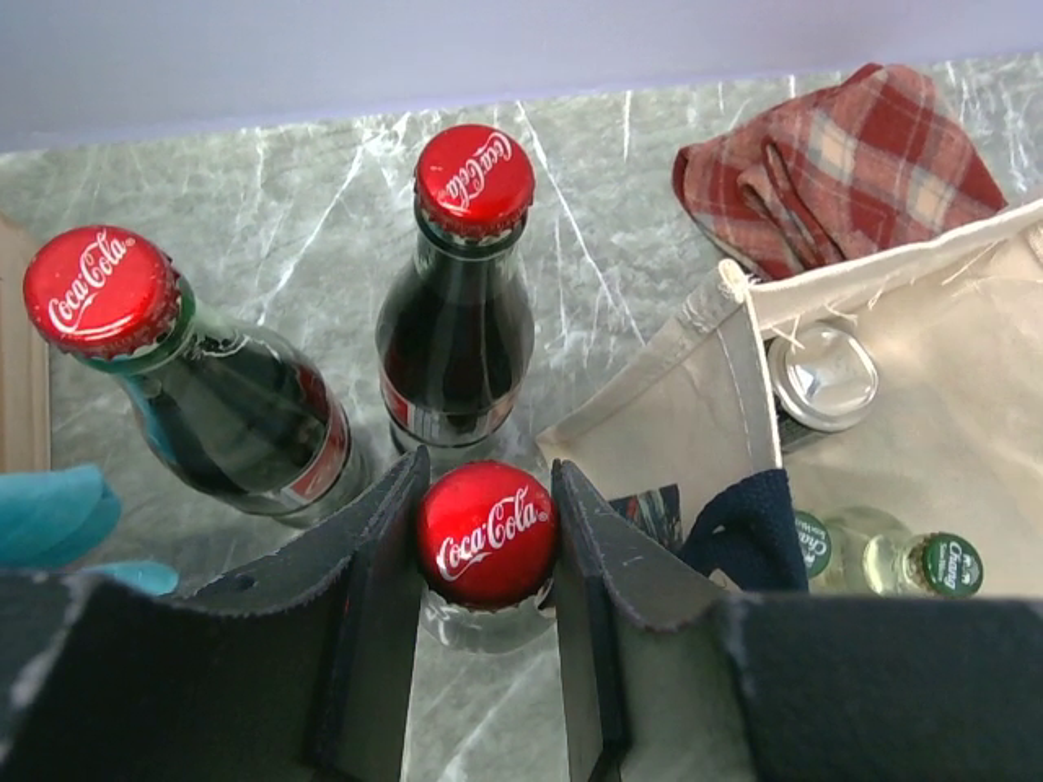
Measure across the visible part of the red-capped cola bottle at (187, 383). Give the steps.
True size ≈ 4.2 cm
Endpoints: (141, 430), (246, 325)
Size in pixels = √((246 - 141)² + (430 - 325)²) = 148 px
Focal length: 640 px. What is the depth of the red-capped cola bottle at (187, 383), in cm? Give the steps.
Depth = focal length · true size / size in pixels = 640 · 4.2 / 148 = 18.2 cm
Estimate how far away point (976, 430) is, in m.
0.28
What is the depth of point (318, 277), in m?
0.43
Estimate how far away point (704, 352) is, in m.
0.20
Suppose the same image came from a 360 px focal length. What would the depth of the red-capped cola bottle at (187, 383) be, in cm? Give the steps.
Depth = focal length · true size / size in pixels = 360 · 4.2 / 148 = 10.2 cm
